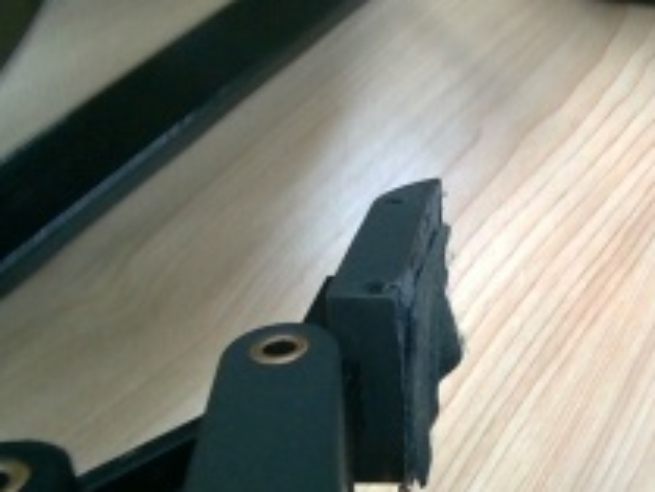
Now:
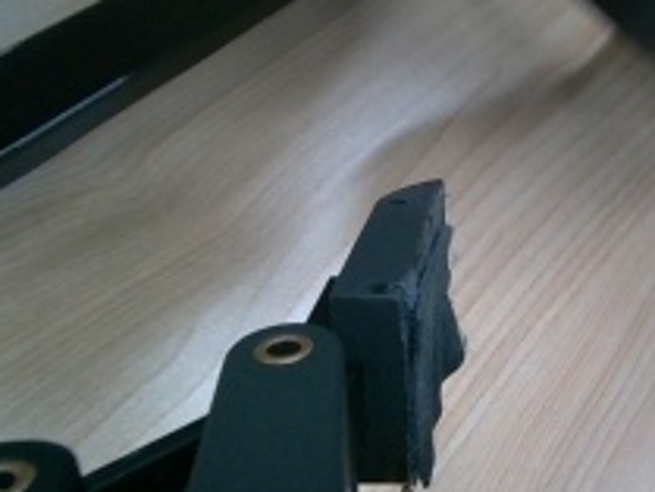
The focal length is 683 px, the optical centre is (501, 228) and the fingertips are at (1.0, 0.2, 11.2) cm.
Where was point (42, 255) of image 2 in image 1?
[30, 377]
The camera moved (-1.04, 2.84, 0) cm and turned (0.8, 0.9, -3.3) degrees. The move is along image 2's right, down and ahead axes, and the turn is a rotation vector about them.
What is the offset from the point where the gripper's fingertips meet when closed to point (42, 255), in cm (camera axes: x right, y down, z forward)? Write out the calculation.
In image 1: (30, 377)
Lens distortion: small
Corrected for the turn = (30, 377) rotated by (-0.8, -0.9, 3.3) degrees = (4, 361)
Disparity in y = 361 − 255 = 106 px
Pixels from centre = 361 − 228 = 133 px
Depth = (focal length × move down − pixels from centre × move ahead) ÷ disparity = (683 × 2.84 − 133 × 0) ÷ 106 = (1939.72 − 0) ÷ 106 = 1939.72 ÷ 106 = 18.3 cm
Right of the camera ≈ -12.5 cm
Down from the camera ≈ 0.7 cm
Offset = (right, down, depth) − fingertips = (-12.5, 0.7, 18.3) − (1.0, 0.2, 11.2) = (-13.5, 0.5, 7.1) cm
Between the fingers? no
